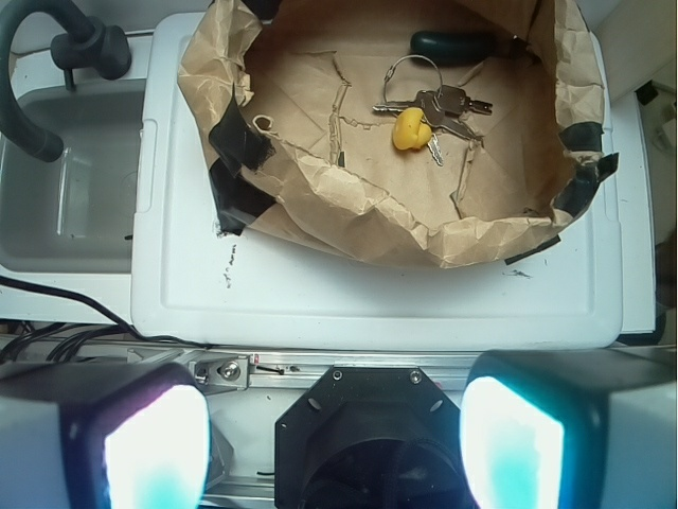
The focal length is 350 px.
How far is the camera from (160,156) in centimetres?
29.0

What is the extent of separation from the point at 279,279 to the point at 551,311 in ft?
0.73

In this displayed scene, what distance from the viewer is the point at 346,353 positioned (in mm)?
279

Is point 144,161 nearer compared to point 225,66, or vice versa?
point 225,66

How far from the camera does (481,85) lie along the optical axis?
293mm

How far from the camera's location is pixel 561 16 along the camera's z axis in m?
0.20

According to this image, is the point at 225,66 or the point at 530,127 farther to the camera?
the point at 530,127

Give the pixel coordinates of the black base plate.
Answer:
(360, 439)

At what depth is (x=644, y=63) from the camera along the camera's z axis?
0.765ft

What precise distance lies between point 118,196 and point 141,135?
0.186 feet

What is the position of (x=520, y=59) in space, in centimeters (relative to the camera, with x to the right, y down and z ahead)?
(17.0, -17.1, 28.4)

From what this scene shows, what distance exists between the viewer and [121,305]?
28.7cm

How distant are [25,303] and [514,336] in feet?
1.37

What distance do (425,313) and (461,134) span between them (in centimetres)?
15.3

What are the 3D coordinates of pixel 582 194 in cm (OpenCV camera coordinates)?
(13.6, -3.4, 17.4)

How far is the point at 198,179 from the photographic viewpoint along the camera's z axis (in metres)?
0.29

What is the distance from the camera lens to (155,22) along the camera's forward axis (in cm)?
31.0

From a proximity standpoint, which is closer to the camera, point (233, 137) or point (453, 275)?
point (233, 137)
